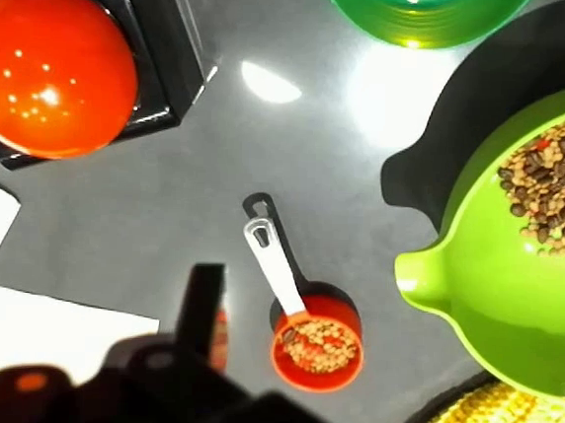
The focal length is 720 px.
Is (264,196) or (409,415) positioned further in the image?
(409,415)

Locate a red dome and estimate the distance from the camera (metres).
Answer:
[49, 69], 0.330 metres

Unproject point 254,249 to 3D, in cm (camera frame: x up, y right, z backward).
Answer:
(-2.5, -1.8, -46.9)

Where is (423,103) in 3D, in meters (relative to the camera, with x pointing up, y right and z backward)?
(0.065, 0.085, -0.435)

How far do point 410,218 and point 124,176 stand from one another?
7.38 inches

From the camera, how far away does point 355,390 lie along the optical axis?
0.53m

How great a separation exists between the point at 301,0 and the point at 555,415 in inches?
13.10

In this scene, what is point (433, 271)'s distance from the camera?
1.323 ft

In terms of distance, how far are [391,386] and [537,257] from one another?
14.3 cm

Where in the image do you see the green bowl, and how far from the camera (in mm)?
(538,307), 461 mm

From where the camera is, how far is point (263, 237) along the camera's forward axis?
0.48 metres

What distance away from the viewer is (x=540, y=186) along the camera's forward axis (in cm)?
43.9

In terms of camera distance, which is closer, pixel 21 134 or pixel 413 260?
pixel 21 134

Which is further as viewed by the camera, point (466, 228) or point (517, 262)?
point (517, 262)

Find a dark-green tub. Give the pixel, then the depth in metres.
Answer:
(423,21), 0.396 metres

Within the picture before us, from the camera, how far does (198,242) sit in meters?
0.49

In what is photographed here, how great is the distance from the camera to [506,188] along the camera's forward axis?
444 mm

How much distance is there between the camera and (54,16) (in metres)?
0.33

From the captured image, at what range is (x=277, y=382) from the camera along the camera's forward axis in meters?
0.54

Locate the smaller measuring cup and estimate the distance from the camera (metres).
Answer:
(317,347), 0.500 metres

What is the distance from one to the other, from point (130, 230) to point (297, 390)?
17.4cm
